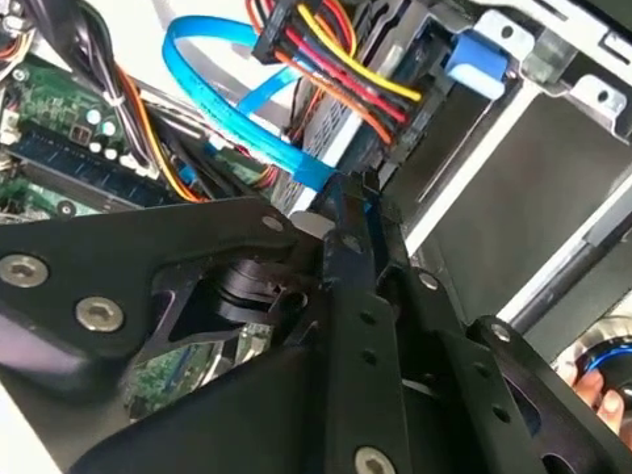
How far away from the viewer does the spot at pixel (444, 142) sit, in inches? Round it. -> 6 inches
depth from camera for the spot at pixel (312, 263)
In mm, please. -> 116 millimetres
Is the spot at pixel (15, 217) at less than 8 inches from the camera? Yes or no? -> no
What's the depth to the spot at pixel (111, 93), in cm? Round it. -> 23 centimetres
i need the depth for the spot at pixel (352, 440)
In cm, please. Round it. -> 6 centimetres
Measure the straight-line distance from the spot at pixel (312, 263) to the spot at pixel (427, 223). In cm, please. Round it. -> 7 centimetres
